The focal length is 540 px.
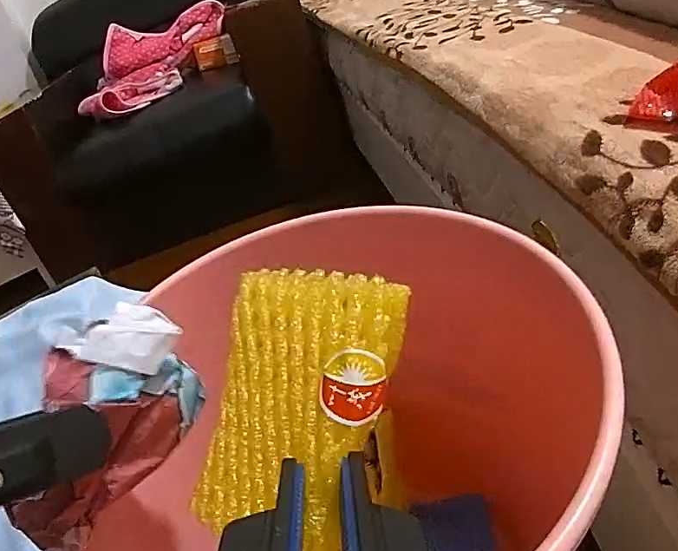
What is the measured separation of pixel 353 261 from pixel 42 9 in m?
1.96

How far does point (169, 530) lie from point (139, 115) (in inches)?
51.16

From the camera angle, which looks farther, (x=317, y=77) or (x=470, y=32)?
(x=317, y=77)

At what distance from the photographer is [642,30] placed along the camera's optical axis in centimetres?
46.2

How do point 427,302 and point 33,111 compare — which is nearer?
point 427,302

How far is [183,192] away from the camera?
133.5cm

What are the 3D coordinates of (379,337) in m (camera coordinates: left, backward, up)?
(-0.010, -0.133, -0.015)

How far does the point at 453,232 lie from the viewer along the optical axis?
249 millimetres

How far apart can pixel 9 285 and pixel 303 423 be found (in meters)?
1.79

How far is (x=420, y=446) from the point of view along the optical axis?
33.8 cm

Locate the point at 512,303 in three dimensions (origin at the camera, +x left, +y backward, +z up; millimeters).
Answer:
(-79, -234, -11)

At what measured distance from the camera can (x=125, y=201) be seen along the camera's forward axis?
131.9cm

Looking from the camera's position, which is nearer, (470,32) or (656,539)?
(656,539)

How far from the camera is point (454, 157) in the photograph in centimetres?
61.1

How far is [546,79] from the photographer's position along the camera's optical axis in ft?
1.39

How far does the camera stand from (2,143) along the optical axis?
115.8 centimetres

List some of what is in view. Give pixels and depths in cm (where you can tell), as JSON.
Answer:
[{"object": "pink bin", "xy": [603, 353], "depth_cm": 15.9}, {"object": "crumpled red-and-white wrapper", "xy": [118, 362], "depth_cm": 14.1}, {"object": "yellow foam net sleeve", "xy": [300, 370]}]

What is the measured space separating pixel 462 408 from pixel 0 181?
137.1cm
